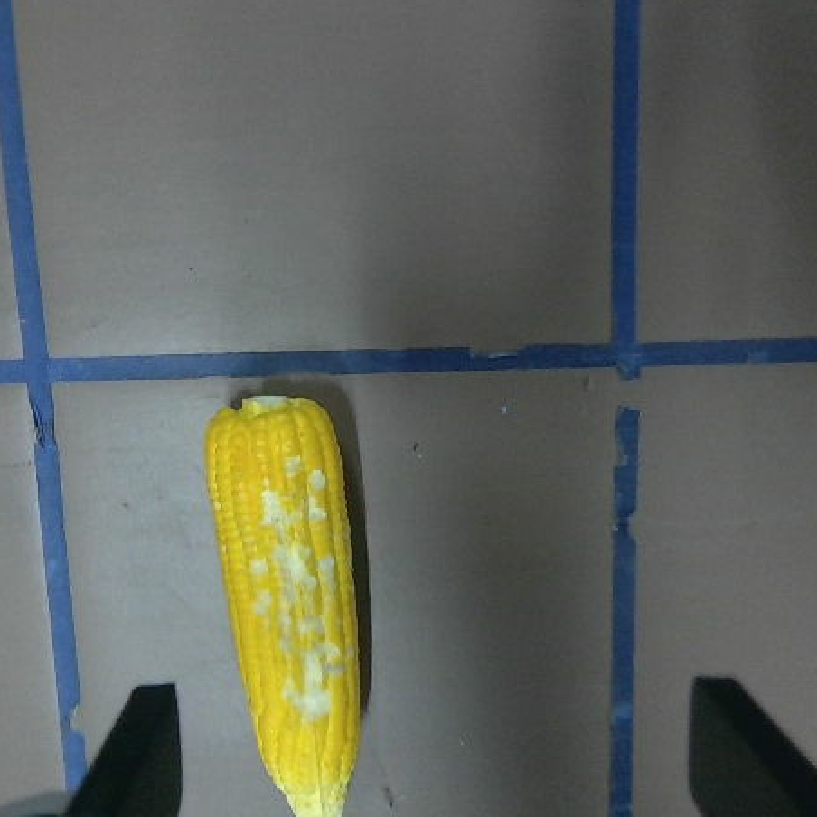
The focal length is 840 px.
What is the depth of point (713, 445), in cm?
34.4
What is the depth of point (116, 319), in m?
0.34
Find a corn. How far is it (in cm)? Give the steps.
Location: (272, 452)
Edge pixels: (232, 621), (354, 607)
Apparent size = √((354 − 232)² + (621 − 607)²) = 123 px
Actual size ≈ 4.6 cm
Distance from the camera = focal length × actual size ÷ apparent size = 840 × 4.6 ÷ 123 = 31.4 cm
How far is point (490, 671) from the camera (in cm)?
36.3
